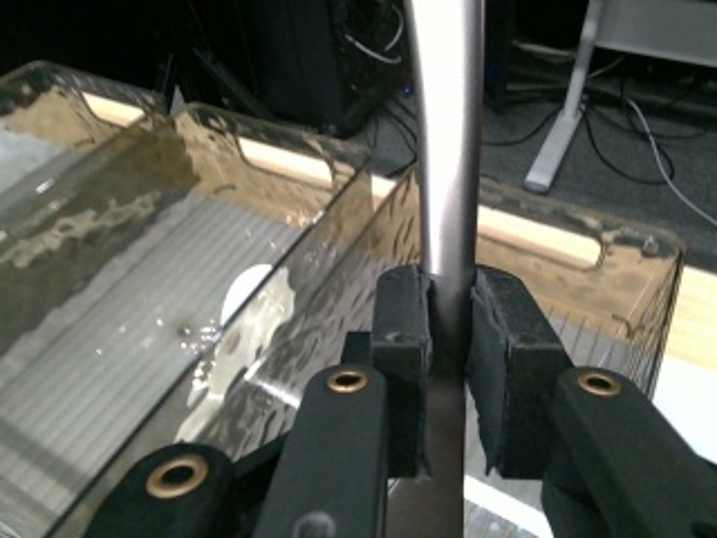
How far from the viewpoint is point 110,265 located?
0.354 metres

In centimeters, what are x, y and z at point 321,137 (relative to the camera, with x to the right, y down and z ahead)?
(-2.3, -8.5, 31.8)

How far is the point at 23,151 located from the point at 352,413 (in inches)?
19.26

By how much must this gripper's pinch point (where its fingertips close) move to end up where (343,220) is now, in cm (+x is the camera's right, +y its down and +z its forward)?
(-2.6, -3.5, 18.1)

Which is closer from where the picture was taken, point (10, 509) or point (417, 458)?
point (417, 458)

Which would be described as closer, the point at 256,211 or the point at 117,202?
the point at 117,202

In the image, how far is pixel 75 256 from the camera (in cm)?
33.2

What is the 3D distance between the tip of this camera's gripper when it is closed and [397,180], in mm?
199

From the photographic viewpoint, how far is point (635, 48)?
1.261 m

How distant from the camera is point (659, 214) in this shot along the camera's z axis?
1.244 m

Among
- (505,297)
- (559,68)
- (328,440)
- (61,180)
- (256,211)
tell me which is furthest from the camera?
(559,68)

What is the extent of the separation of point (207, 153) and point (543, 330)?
13.89 inches

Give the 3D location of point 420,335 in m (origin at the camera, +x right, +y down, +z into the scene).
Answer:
(0.010, 0.010, 0.074)

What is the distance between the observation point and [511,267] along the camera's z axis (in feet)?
1.008

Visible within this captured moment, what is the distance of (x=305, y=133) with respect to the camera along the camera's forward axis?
1.057 feet

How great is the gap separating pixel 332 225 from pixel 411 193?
5.7cm

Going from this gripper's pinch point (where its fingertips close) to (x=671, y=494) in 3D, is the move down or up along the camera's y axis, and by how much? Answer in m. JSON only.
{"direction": "down", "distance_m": 0.017}

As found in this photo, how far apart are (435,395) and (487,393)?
14mm

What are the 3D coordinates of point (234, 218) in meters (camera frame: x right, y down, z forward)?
(-0.095, -0.039, 0.386)

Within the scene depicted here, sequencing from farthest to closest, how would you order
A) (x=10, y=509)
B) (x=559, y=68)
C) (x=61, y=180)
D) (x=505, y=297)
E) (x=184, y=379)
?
(x=559, y=68), (x=61, y=180), (x=10, y=509), (x=184, y=379), (x=505, y=297)

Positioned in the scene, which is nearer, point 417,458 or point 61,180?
point 417,458

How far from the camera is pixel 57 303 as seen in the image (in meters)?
0.330

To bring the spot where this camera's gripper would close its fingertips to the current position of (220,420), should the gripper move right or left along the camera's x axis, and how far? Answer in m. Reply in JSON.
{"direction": "left", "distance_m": 0.074}

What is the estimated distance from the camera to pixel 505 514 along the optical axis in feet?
0.752

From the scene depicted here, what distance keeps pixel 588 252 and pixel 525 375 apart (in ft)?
0.736

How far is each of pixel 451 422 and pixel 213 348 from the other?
0.155 m

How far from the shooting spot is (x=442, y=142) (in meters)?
0.083
